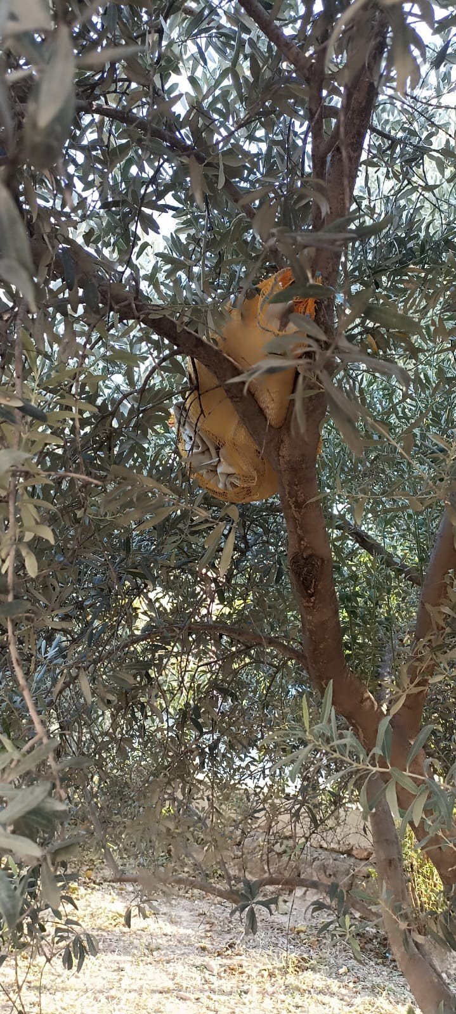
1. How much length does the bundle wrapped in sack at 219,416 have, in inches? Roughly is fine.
Roughly 17 in
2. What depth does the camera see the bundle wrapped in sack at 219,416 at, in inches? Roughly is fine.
Roughly 71 in
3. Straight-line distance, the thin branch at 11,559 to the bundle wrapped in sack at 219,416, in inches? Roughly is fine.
Roughly 31 in
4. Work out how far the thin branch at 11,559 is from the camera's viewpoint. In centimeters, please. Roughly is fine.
Roughly 108 cm
